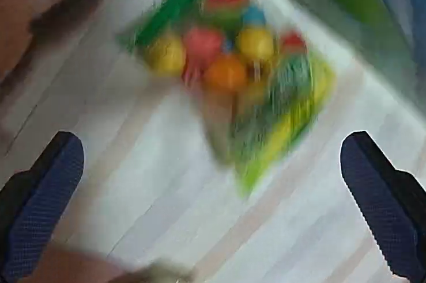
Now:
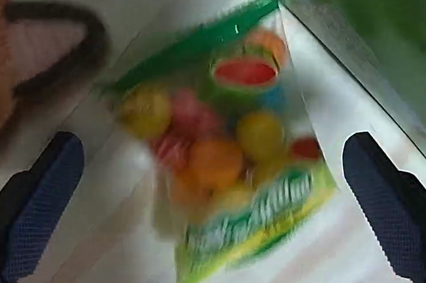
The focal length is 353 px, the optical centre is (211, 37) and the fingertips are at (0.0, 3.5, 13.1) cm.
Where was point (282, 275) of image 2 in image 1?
[271, 193]
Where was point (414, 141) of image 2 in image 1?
[365, 54]
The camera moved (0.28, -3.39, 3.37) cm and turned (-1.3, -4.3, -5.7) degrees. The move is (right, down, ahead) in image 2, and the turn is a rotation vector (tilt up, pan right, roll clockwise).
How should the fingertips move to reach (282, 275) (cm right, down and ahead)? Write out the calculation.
Match in image 1: (271, 193)
Lens distortion: too large to triangulate
Estimated depth ≈ 14.0 cm
Right of the camera ≈ 3.4 cm
Down from the camera ≈ 11.5 cm
From the fingertips = (right, down, depth) - fingertips = (3.4, 11.5, 14.0) - (0.0, 3.5, 13.1) = (3.4, 8.0, 0.9) cm
Would the fingertips close on that exact spot? no
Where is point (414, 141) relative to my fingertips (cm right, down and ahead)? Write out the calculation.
Match in image 1: (365, 54)
Lens distortion: too large to triangulate
Estimated depth ≈ 14.2 cm
Right of the camera ≈ 9.7 cm
Down from the camera ≈ 4.9 cm
From the fingertips = (right, down, depth) - fingertips = (9.7, 4.9, 14.2) - (0.0, 3.5, 13.1) = (9.7, 1.4, 1.1) cm
Would the fingertips close on that exact spot? no
